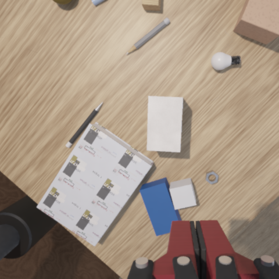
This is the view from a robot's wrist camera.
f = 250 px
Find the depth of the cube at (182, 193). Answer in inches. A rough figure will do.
Its depth is about 16 inches.
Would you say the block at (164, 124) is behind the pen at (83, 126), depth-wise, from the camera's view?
No
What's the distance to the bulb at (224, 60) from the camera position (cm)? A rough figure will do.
It's roughly 36 centimeters from the lens.
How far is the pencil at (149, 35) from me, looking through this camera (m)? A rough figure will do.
Maybe 0.39 meters.
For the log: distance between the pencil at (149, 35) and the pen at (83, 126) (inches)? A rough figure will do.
Close to 7 inches.
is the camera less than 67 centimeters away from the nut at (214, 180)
Yes
